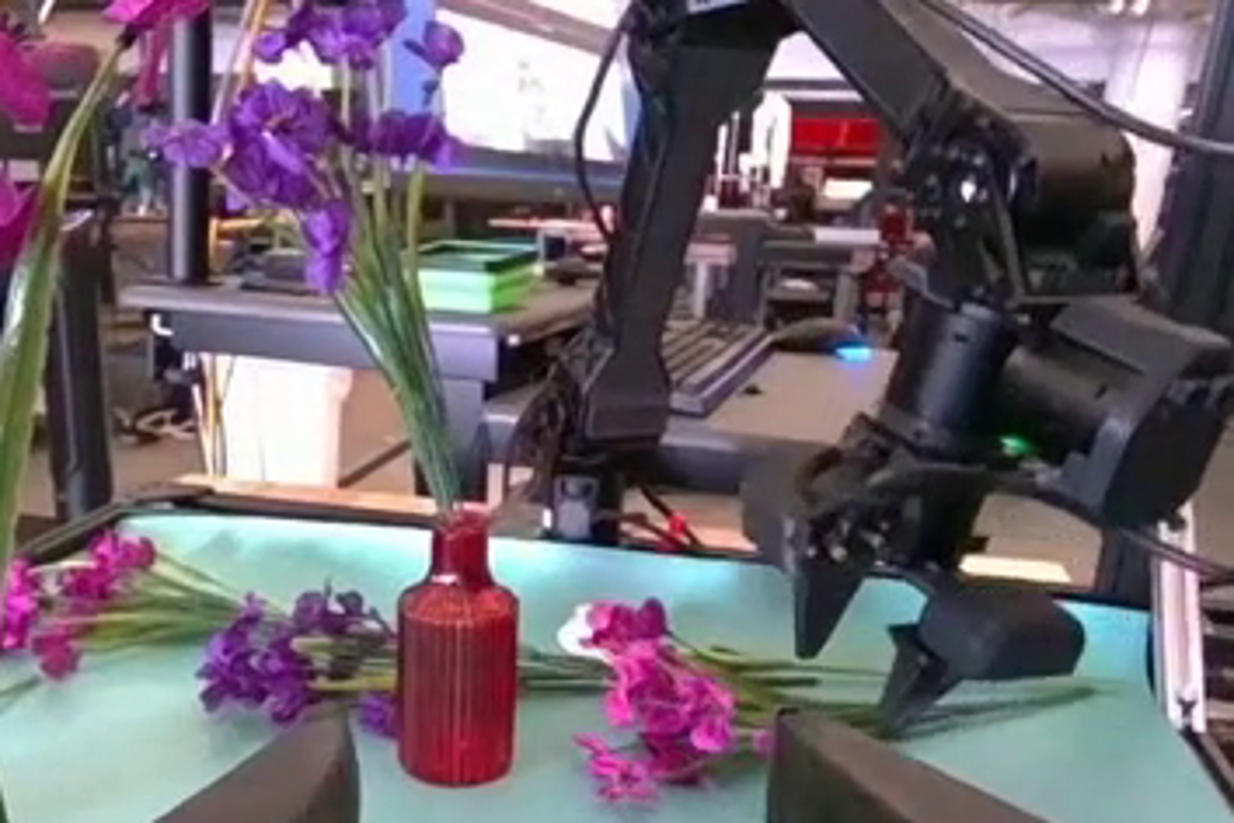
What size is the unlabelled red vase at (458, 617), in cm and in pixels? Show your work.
Physical span ≈ 13.1 cm
Endpoints: (458, 514), (458, 786)
Span in the image = 786 − 514 = 272 px
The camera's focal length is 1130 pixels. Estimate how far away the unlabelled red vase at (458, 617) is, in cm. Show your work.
Distance from the camera = focal length × physical span ÷ span in the image = 1130 × 13.1 ÷ 272 = 54.4 cm
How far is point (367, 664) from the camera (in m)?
0.62
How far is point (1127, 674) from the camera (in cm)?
66.4
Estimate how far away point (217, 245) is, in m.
1.32
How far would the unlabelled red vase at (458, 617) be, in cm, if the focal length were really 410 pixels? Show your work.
Distance from the camera = focal length × physical span ÷ span in the image = 410 × 13.1 ÷ 272 = 19.7 cm
